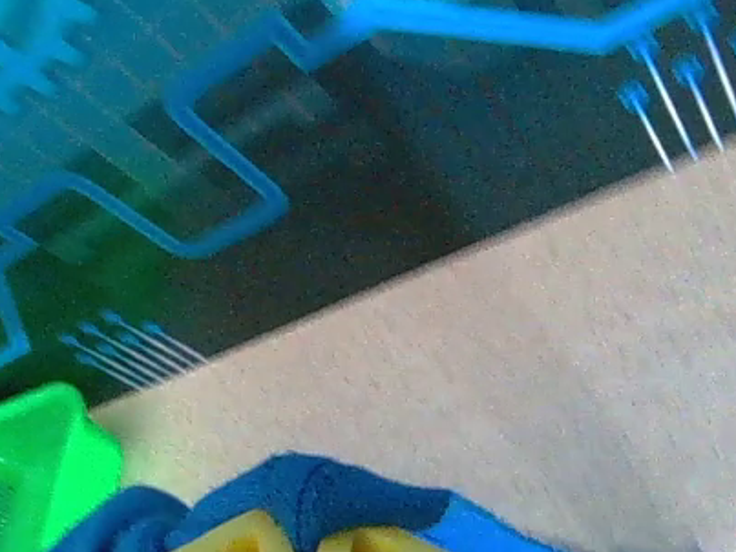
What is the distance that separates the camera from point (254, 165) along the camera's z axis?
557 mm

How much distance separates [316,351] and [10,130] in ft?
1.121

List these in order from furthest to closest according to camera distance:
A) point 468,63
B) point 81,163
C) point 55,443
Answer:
1. point 55,443
2. point 81,163
3. point 468,63

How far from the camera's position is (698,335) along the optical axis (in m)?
0.505

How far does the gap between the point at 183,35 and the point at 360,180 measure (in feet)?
0.600

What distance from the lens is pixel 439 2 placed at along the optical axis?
0.453 metres

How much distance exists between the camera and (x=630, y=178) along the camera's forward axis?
1.932 feet

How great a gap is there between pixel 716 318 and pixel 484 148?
0.200 meters

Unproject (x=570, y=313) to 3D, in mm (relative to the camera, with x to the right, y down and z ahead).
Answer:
(155, 29, 567)

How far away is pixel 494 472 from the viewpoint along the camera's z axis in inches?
21.26

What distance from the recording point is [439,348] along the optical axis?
2.039ft

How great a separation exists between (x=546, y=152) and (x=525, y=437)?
216 millimetres

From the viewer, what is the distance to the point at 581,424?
52.1 cm

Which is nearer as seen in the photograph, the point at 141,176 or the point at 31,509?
the point at 141,176

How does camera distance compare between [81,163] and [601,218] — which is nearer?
[81,163]

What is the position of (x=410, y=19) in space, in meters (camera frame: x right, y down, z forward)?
(0.026, -0.164, 0.461)

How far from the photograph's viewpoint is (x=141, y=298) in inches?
27.38

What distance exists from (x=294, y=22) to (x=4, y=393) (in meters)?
0.642

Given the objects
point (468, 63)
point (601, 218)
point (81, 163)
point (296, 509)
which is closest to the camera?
point (296, 509)

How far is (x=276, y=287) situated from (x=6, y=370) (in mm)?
365

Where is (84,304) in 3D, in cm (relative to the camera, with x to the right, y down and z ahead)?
(-28.5, 2.8, 69.7)

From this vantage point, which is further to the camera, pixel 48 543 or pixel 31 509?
pixel 31 509

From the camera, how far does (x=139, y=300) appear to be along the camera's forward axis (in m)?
0.695
